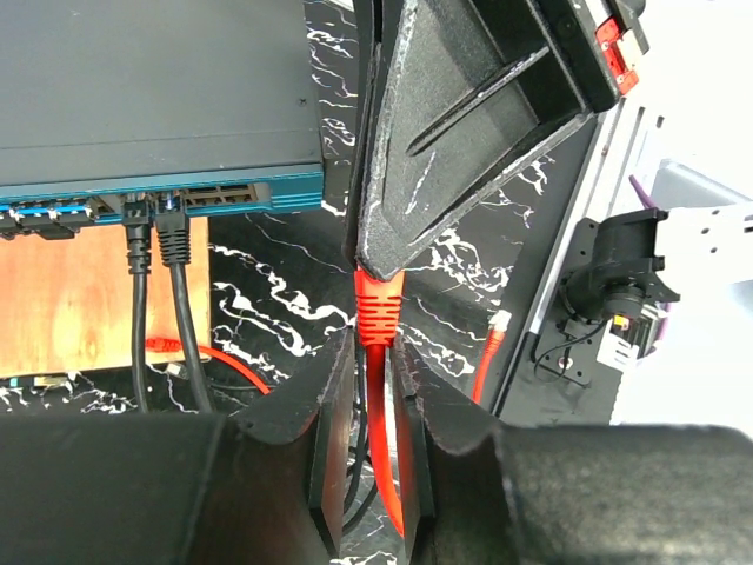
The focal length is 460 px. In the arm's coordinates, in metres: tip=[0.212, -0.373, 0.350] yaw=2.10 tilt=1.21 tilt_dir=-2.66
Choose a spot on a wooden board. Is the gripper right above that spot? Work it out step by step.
Wooden board: at (66, 291)
Spot straight below the gripper: (372, 346)
Offset right in the image ≈ -0.266 m
Offset up in the image ≈ 0.112 m
Image right, in the arm's axes = (cos(yaw), sin(yaw)) = (cos(2.10), sin(2.10)) = (-0.505, 0.863)
Image up, in the arm's axes = (-sin(yaw), cos(yaw)) = (-0.863, -0.505)
Move = offset right × image right + offset up × image up = -0.266 × (-0.505, 0.863) + 0.112 × (-0.863, -0.505) = (0.038, -0.286) m
Target = tip + move = (0.212, -0.373) + (0.038, -0.286) = (0.250, -0.659) m
Distance to move = √(0.038² + (-0.286)²) = 0.289 m
Lined up (within 0.02 m)? 0.289 ≥ 0.02, so no
